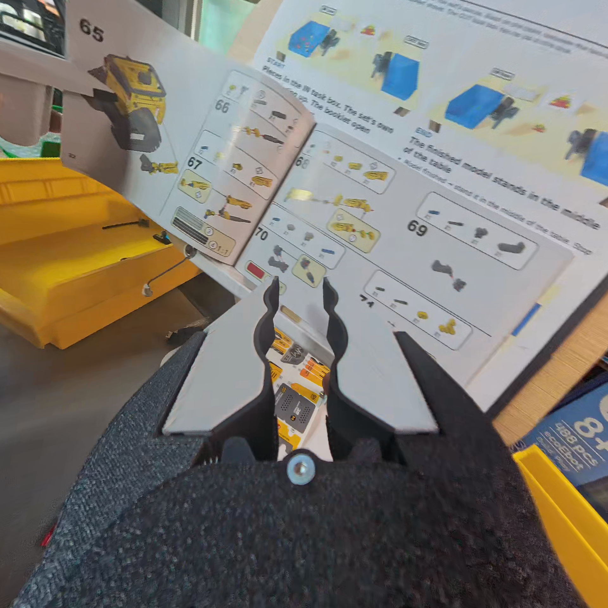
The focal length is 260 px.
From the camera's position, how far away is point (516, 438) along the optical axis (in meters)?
0.165

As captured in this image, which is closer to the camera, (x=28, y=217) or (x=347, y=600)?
(x=347, y=600)

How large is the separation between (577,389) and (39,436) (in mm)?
508

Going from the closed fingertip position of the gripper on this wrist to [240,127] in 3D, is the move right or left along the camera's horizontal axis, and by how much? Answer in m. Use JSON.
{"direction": "left", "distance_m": 0.045}

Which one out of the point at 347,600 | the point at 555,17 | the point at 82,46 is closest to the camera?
the point at 347,600

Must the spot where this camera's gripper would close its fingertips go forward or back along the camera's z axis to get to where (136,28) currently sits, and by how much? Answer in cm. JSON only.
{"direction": "forward", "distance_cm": 2.7}

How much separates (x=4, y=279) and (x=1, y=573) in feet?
0.964

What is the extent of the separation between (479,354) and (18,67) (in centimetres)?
33.7

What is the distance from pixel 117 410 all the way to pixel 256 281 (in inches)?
7.79

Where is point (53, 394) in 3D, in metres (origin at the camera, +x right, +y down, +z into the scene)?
(-0.237, 0.085, 0.241)

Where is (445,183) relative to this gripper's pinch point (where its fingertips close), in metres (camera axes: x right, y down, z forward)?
(0.093, -0.065, 0.016)

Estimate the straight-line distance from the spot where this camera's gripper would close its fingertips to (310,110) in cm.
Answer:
14.0

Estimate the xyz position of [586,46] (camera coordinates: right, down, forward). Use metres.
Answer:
(0.167, -0.152, 0.151)

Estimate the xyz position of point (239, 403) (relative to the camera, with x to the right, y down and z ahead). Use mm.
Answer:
(-17, 27, 68)

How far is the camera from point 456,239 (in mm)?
166

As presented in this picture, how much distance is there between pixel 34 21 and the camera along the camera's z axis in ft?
5.137

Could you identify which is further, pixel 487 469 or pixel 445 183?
pixel 445 183

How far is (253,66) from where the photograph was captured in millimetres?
209

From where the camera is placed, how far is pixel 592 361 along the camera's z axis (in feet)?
0.503

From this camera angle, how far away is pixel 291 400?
31.5cm

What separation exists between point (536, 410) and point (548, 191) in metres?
0.135

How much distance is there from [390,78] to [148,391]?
23.8 centimetres

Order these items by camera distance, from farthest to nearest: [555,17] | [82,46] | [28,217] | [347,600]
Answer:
[28,217], [82,46], [555,17], [347,600]

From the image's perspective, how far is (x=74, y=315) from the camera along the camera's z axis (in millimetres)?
254

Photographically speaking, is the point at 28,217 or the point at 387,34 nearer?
the point at 387,34

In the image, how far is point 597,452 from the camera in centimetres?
24.7

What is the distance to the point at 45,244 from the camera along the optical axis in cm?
36.1
